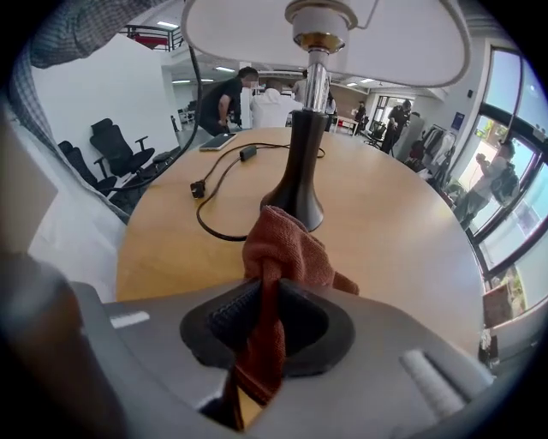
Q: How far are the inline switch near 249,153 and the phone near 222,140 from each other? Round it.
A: Somewhere around 18 centimeters.
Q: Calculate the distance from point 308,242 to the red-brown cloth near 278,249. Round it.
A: About 3 centimeters.
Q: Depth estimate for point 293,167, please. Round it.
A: The camera is 14 centimeters from point 293,167.
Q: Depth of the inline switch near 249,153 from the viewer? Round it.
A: 32 centimeters from the camera.
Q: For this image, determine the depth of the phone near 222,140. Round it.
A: Somewhere near 40 centimeters.
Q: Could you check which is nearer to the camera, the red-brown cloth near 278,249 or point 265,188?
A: The closer one is the red-brown cloth near 278,249.
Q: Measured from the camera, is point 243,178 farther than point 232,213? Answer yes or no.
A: yes
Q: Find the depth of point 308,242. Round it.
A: Roughly 11 centimeters from the viewpoint.
